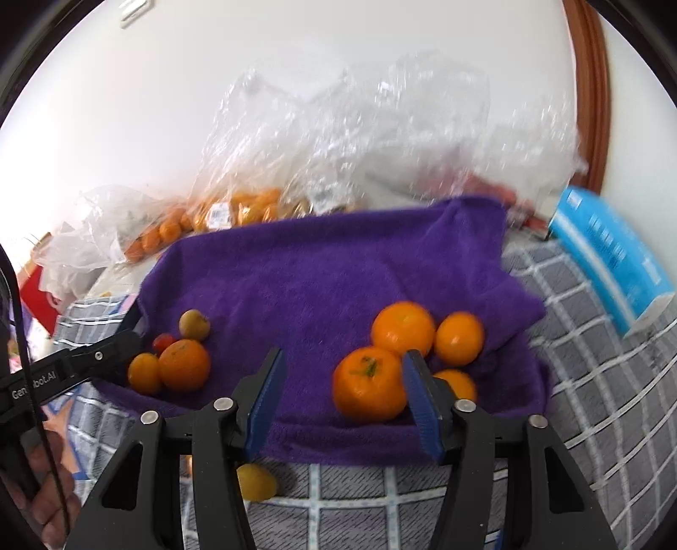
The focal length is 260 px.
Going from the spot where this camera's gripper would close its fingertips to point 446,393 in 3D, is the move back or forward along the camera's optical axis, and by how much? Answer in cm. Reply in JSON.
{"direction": "back", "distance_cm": 4.9}

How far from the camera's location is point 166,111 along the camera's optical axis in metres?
0.295

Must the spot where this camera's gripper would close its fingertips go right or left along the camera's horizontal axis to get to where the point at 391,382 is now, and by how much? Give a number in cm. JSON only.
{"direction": "right", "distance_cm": 2.2}

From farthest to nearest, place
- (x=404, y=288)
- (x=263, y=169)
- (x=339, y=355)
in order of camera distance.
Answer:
(x=263, y=169), (x=404, y=288), (x=339, y=355)

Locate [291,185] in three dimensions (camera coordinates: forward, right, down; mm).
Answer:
(281, -60, -119)

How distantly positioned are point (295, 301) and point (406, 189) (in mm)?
177

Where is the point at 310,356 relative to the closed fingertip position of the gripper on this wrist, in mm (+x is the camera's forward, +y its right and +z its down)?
(45, -23, 10)

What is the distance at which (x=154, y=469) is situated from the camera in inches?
1.61

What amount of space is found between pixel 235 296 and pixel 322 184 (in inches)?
6.01

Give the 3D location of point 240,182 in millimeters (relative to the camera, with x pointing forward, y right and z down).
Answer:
(319, -142, -146)

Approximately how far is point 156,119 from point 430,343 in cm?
53.4

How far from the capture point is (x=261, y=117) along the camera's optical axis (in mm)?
278

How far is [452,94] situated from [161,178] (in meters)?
0.497

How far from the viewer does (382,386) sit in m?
0.119

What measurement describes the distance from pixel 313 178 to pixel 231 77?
243 millimetres

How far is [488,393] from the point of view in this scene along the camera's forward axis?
12.9 centimetres

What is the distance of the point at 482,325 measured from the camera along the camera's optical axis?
150 millimetres

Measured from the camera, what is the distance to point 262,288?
0.770 feet

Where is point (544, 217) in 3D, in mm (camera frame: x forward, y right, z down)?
(254, 261, -91)

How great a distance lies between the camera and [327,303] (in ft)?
0.682

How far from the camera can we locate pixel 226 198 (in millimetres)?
326

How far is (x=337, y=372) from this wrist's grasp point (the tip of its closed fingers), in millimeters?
10

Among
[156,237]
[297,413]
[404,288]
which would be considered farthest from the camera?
[156,237]

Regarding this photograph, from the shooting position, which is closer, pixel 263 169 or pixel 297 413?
pixel 297 413

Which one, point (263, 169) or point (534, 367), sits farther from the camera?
point (263, 169)

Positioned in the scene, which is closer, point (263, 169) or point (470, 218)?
point (470, 218)

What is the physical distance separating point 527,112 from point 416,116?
22.2 centimetres
